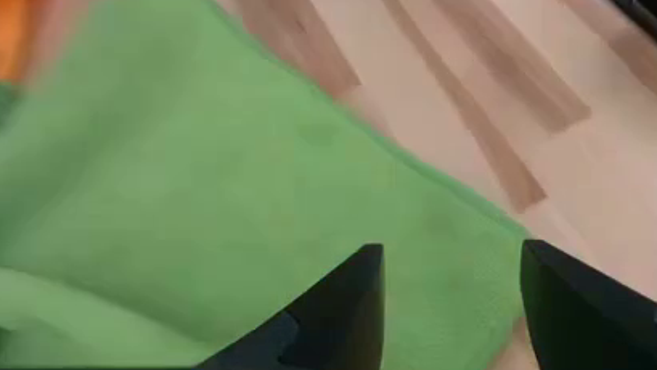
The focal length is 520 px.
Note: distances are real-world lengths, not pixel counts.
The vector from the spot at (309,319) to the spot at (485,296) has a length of 0.140 m.
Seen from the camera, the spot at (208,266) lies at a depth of 0.228 m.
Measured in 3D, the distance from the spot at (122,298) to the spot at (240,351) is 0.181 m.
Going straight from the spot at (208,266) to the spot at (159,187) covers 0.051 m.
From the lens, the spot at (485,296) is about 0.195 m away.
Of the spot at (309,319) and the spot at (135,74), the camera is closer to the spot at (309,319).
